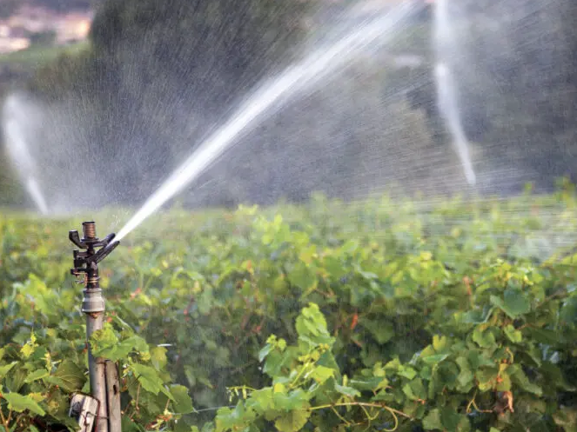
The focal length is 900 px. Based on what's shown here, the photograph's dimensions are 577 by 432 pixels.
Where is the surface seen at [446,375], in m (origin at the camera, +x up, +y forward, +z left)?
(-0.39, 2.17, -0.38)

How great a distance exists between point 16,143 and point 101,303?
21.7 metres

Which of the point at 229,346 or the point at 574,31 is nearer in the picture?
the point at 229,346

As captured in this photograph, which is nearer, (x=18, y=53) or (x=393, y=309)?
(x=393, y=309)

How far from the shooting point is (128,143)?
340cm

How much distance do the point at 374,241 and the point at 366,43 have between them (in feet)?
4.68

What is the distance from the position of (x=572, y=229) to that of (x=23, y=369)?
13.1 feet

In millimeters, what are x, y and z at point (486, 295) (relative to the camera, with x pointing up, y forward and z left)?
(-208, 2317, -514)

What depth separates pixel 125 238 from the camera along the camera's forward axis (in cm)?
460

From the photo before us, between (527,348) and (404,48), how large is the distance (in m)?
11.1

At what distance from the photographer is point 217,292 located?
267cm

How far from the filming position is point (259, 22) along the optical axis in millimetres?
9213

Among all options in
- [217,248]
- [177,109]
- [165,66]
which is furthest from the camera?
[165,66]

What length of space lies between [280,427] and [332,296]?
2.67 ft

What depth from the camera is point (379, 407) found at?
215 cm

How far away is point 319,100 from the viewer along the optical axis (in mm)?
11038

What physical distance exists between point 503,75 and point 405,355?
12.1m

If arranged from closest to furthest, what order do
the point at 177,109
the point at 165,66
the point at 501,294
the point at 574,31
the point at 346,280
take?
the point at 501,294 → the point at 346,280 → the point at 177,109 → the point at 165,66 → the point at 574,31

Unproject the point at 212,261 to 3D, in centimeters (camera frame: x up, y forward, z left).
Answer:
(-15, 302, 25)

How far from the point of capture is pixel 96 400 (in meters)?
1.51

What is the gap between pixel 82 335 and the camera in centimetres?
197

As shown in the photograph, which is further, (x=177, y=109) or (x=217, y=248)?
(x=177, y=109)

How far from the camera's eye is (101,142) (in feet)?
10.9
